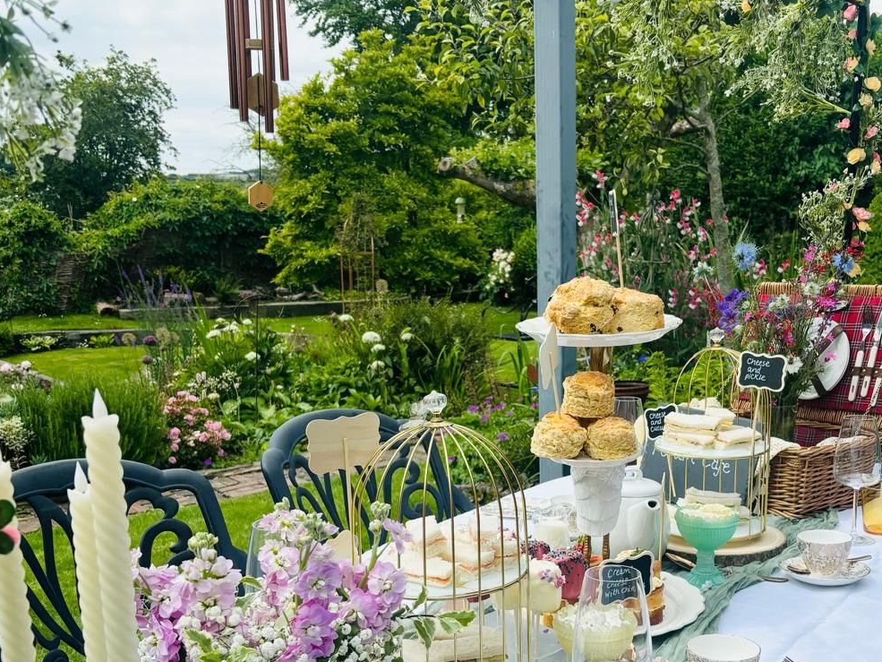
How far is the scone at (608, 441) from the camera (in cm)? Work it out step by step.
Endpoints: (584, 444), (637, 443)
Physical size ≈ 8.7 cm
Size in pixels = √((637 - 584)² + (444 - 443)²) = 53 px
Focal length ≈ 1020 px
Depth = focal length · physical size / size in pixels = 1020 · 8.7 / 53 = 167.4 cm
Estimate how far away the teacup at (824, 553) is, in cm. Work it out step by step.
Endpoints: (797, 543), (851, 543)
Physical size ≈ 11.3 cm
Size in pixels = 851 - 797 = 54 px
Depth = focal length · physical size / size in pixels = 1020 · 11.3 / 54 = 213.4 cm
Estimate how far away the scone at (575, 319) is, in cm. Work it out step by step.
Endpoints: (544, 314), (612, 320)
Physical size ≈ 11.7 cm
Size in pixels = √((612 - 544)² + (320 - 314)²) = 68 px
Depth = focal length · physical size / size in pixels = 1020 · 11.7 / 68 = 175.5 cm
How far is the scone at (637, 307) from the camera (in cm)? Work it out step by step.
Endpoints: (613, 309), (664, 310)
Physical size ≈ 8.9 cm
Size in pixels = √((664 - 613)² + (310 - 309)²) = 51 px
Depth = focal length · physical size / size in pixels = 1020 · 8.9 / 51 = 178.0 cm
